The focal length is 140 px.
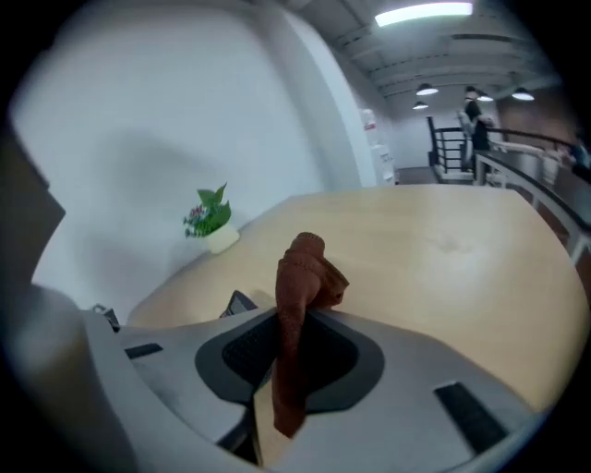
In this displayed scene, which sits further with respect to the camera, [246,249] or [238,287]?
[246,249]

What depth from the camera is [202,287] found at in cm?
31.9

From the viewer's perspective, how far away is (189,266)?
470mm

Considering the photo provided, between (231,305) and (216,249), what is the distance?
1.180 ft

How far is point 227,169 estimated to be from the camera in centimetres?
58.1

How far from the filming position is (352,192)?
531 mm

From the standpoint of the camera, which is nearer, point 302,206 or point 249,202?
point 302,206

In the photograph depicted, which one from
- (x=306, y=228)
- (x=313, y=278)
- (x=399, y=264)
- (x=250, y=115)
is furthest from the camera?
(x=250, y=115)

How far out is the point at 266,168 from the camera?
2.375 feet

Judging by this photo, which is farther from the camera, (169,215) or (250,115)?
(250,115)

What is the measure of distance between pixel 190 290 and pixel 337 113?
1295 millimetres

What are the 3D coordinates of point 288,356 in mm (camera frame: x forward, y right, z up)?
(79, -4, -84)

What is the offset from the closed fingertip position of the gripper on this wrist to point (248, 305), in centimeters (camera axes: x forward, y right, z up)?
(4.5, -4.7, -2.9)

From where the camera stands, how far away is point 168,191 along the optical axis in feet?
1.389

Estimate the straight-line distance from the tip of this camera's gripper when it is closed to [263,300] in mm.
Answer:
139

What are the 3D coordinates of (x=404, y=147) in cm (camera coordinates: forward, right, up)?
(352.0, 378.2, 304.0)

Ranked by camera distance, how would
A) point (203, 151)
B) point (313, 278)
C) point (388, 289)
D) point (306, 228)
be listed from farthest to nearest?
1. point (203, 151)
2. point (306, 228)
3. point (388, 289)
4. point (313, 278)

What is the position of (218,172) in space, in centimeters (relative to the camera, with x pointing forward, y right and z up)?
(55.4, -34.4, 29.1)

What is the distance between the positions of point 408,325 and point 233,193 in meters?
0.718

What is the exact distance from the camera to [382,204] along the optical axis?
0.358m

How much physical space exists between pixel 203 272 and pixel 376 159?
73.56 inches

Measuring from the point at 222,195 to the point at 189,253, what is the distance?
0.289m

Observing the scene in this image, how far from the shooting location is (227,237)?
18.42 inches

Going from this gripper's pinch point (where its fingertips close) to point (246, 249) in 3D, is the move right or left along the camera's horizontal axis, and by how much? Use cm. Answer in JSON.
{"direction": "left", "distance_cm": 14.5}

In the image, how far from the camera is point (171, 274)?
0.452m

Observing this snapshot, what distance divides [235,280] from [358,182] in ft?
3.654

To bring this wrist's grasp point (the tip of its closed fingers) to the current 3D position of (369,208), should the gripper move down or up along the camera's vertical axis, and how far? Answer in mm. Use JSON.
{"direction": "up", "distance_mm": 133}
